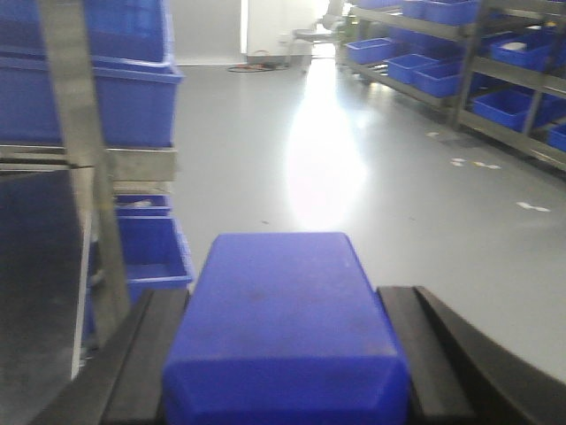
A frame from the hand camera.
Depth estimate for the spot at (x=248, y=273), please. A rough figure will do.
Answer: 0.1 meters
Depth estimate for the spot at (x=560, y=279), please. A rough figure will do.
Answer: 1.9 meters
So is the spot at (x=295, y=186) further from the camera than 4 meters, would you say? Write 1 for yes and 0 for no.
Answer: 0
